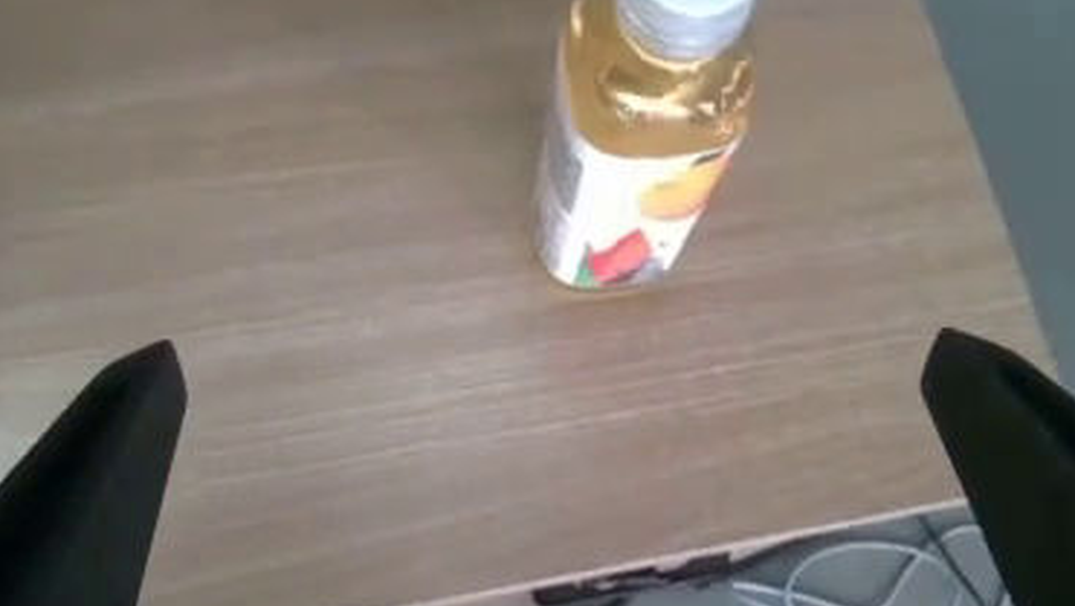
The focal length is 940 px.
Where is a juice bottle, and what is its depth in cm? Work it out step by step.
Pixel: (656, 71)
Endpoints: (556, 83), (745, 114)
Size in pixels = √((745 - 556)² + (114 - 83)²) = 192 px
Real size ≈ 6.2 cm
Distance = focal length · real size / size in pixels = 940 · 6.2 / 192 = 30.4 cm
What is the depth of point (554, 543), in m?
0.397
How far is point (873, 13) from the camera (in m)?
0.479
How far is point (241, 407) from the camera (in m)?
0.406
